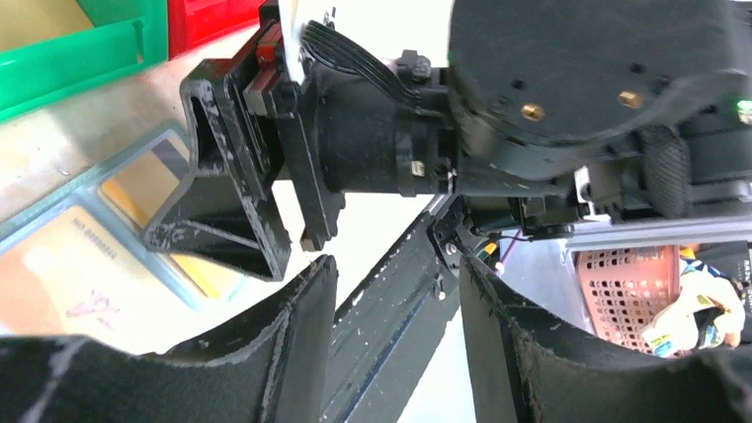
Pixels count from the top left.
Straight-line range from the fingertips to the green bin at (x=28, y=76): 0.170 metres.
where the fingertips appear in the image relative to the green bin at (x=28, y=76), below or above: Below.
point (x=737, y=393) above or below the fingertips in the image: Below.
